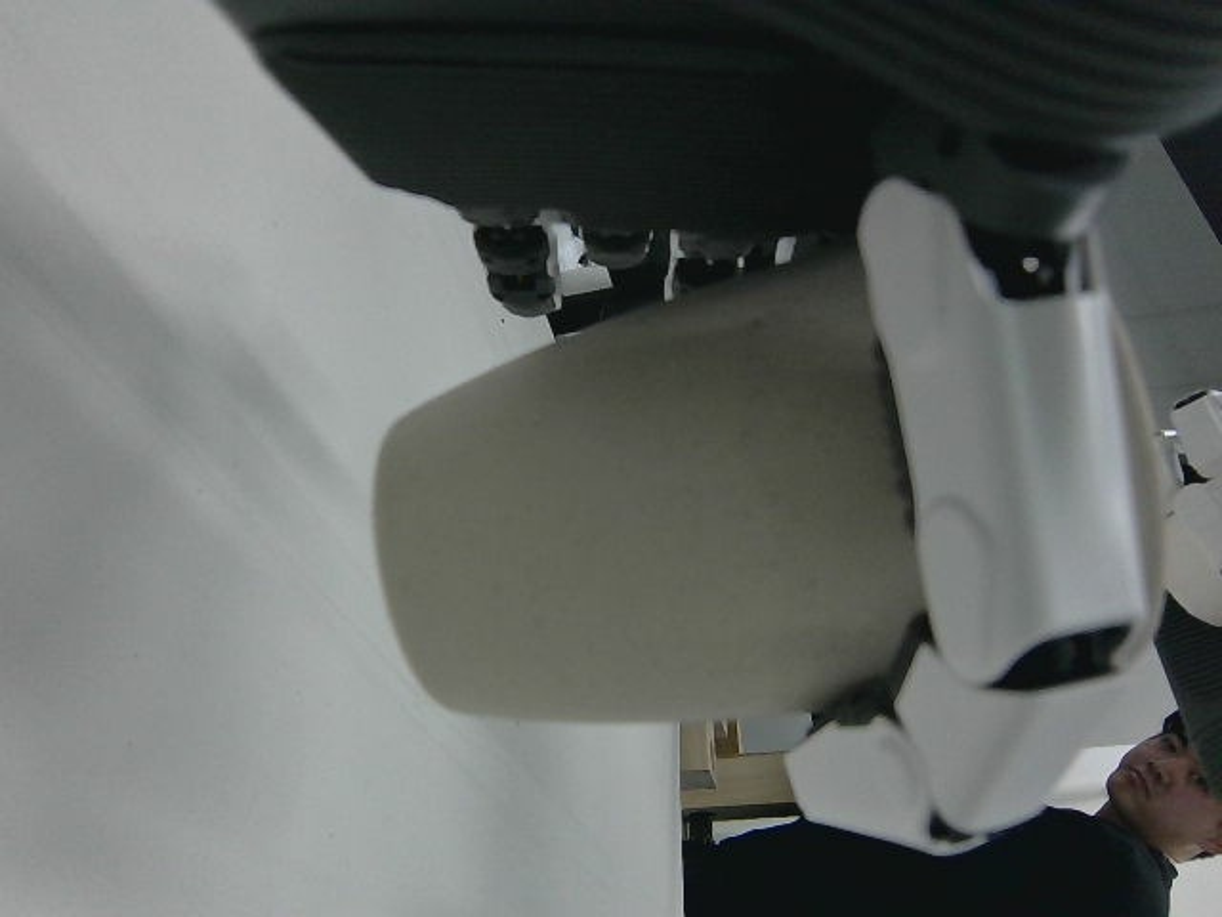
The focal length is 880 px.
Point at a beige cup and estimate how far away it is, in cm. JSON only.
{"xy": [650, 556], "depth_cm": 10.9}
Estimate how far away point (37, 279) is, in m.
0.222
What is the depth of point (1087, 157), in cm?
6.5
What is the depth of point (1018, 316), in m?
0.073
